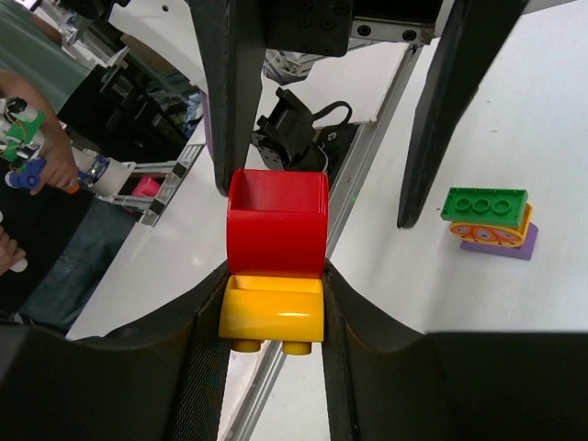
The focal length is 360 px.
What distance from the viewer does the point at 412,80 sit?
1.836 ft

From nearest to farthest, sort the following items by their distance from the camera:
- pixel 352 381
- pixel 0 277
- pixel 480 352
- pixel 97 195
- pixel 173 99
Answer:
1. pixel 480 352
2. pixel 352 381
3. pixel 0 277
4. pixel 97 195
5. pixel 173 99

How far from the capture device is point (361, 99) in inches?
23.89

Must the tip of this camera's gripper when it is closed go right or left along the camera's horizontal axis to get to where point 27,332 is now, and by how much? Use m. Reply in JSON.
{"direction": "left", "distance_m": 0.020}

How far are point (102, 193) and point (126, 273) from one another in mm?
385

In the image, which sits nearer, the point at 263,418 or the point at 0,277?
the point at 263,418

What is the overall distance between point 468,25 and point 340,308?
3.52 inches

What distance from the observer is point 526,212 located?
1.011 ft

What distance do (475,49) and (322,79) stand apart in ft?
2.162

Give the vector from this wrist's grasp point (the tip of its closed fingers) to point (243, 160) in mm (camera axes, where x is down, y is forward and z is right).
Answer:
(-44, 2, -15)

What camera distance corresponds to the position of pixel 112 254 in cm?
100.6

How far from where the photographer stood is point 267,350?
46.0 cm

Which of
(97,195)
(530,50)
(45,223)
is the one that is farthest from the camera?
(97,195)

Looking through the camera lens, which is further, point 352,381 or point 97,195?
point 97,195

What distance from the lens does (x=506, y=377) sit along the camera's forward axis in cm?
3.2

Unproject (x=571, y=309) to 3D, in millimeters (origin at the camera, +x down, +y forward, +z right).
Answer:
(69, 293, 228)

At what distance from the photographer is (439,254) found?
387 mm

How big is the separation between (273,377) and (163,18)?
16.55 inches

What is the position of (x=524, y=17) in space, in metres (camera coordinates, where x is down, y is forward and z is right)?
(-0.283, 0.485, 0.313)

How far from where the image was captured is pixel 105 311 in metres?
0.790

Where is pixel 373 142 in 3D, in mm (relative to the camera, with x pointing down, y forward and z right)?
(-125, 541, 119)

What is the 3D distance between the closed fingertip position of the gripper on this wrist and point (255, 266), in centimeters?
3.4

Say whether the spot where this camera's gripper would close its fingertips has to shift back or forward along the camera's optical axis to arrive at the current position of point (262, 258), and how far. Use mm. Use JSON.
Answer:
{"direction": "back", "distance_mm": 35}

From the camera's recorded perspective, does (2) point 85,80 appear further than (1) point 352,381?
Yes

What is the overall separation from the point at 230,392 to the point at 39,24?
9.142 ft

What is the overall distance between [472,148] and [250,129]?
36.4cm

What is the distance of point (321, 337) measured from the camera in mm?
105
